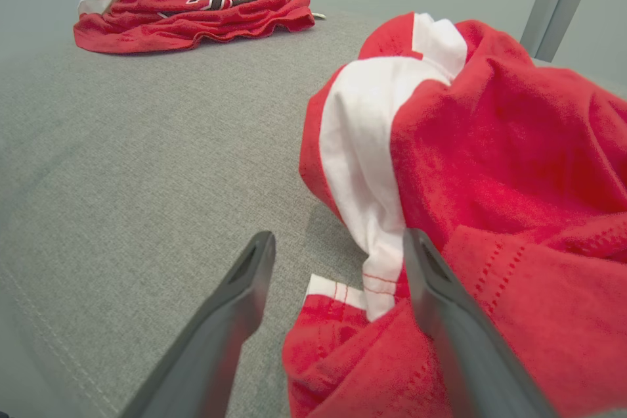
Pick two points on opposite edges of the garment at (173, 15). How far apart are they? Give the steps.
Real size ≈ 25.0 cm
Opposite edges: (80, 15), (312, 15)
Apparent size = 312 - 80 = 232 px
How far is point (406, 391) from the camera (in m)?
0.081
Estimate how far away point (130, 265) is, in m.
0.169
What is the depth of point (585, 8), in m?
0.509
